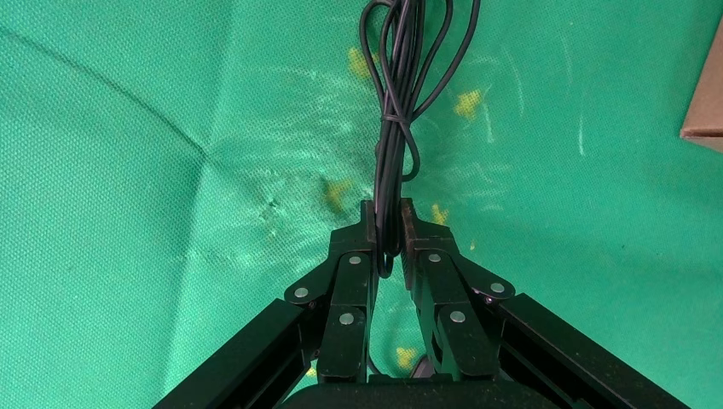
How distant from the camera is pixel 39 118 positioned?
14.2 centimetres

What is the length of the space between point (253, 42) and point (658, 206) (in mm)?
248

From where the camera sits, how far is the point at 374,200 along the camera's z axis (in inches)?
5.81

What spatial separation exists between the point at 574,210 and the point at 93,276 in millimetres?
244

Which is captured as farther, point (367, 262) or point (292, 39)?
point (292, 39)

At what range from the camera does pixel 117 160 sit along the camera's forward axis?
0.151 metres

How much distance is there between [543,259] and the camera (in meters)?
0.214

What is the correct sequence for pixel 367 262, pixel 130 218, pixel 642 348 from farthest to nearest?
pixel 642 348
pixel 130 218
pixel 367 262

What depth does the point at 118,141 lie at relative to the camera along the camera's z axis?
150 millimetres

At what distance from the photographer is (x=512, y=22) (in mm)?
180

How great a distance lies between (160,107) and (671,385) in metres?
0.367

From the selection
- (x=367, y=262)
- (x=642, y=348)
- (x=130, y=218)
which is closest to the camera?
(x=367, y=262)

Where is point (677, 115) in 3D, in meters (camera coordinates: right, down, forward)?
(0.183, -0.055, 0.215)

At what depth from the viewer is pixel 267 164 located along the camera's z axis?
166 mm

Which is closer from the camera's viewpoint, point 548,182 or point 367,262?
point 367,262

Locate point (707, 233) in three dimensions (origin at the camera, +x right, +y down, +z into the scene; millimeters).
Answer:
(224, 16, 241)

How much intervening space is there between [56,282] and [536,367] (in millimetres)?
185

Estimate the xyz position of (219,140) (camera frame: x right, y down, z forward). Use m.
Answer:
(-0.062, -0.030, 0.160)

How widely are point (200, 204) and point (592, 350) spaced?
15.1 cm

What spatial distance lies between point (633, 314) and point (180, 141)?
0.285 m

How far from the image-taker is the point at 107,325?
0.165 m

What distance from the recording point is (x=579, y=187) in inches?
8.23
